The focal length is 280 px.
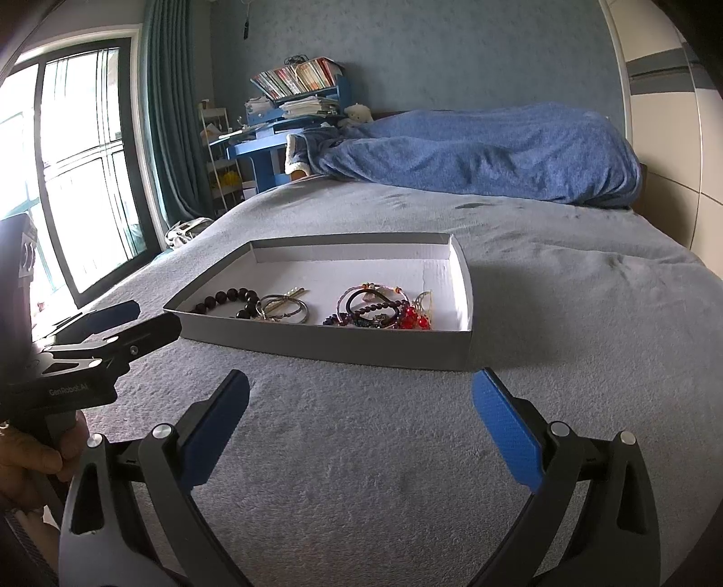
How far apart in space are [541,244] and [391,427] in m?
0.392

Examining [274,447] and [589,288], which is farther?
[589,288]

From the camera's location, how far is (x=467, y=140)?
2.818 ft

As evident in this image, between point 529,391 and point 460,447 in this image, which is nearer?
point 460,447

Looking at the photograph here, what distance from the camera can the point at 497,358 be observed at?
0.624 ft

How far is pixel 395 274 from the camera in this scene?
1.041 ft

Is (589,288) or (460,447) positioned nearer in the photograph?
(460,447)

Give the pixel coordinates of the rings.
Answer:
(283, 308)

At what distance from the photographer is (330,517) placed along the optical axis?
0.348ft

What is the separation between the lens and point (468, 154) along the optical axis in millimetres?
806

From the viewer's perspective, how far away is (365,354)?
19.6 cm

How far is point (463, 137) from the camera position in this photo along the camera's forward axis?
2.935 feet

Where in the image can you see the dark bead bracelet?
(227, 301)

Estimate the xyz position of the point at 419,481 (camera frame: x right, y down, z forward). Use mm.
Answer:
(32, 97, 121)

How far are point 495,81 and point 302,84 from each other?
120.9 centimetres

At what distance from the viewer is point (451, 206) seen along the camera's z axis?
58.7 centimetres

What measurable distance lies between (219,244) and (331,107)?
3.888 ft

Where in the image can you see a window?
[71,170]

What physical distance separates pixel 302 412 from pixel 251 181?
214.9 centimetres

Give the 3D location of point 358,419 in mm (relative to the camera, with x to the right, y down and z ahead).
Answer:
(0, 77, 162)
